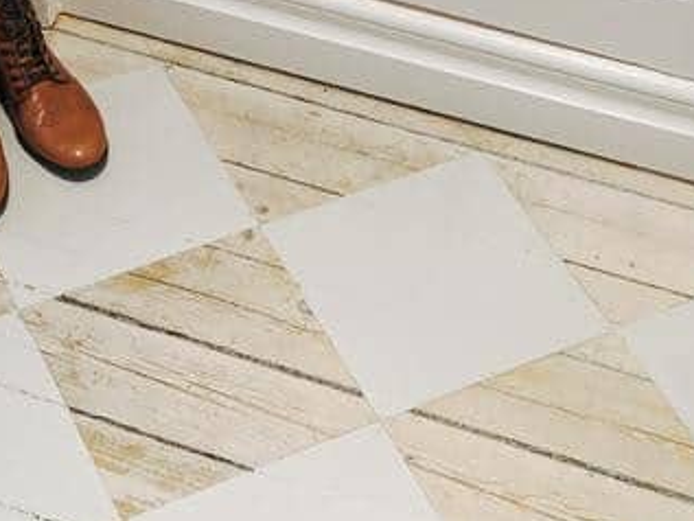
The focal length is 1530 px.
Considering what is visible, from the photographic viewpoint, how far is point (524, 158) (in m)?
1.70

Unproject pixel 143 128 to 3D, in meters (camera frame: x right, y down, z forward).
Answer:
(-0.22, -0.15, 1.68)

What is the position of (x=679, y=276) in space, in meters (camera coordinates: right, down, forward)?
(0.34, 0.02, 1.60)

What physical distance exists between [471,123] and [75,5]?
49 cm

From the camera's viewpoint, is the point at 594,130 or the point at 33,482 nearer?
the point at 33,482

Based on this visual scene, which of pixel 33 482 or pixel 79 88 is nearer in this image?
pixel 33 482

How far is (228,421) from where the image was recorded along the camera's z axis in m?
1.44

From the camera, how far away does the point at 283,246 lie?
5.19 feet

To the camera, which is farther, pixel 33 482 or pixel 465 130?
pixel 465 130

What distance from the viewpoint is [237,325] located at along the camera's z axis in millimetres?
1514

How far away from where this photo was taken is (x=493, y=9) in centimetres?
163

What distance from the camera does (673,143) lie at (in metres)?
1.66

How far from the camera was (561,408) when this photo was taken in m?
1.48

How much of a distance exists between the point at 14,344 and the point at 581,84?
0.65 m

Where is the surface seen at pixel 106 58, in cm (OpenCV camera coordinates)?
(-28, -24, 175)

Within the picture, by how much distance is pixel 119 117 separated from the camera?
169 cm

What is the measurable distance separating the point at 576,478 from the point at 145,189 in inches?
21.1

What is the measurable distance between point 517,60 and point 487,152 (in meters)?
0.11

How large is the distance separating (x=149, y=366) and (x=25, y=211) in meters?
0.24

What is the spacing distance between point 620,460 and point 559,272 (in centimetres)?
22

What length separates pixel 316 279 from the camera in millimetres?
1558
